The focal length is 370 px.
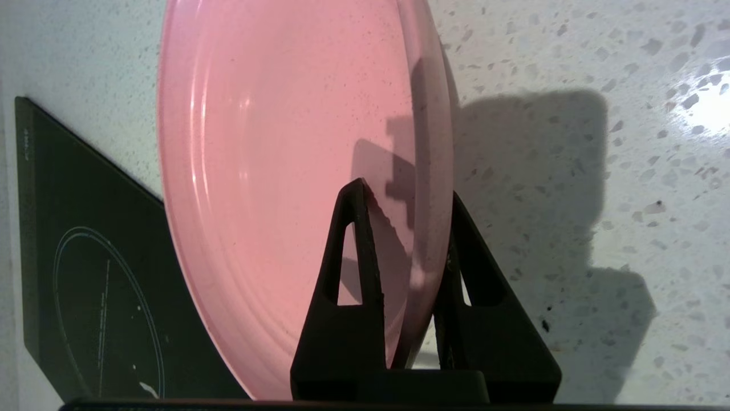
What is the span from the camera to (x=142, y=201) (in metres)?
0.304

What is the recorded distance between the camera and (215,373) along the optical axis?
28.3 cm

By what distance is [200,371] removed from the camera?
0.296m

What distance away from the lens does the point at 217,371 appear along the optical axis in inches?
11.10

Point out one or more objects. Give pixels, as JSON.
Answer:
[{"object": "pink plate", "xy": [274, 142]}]
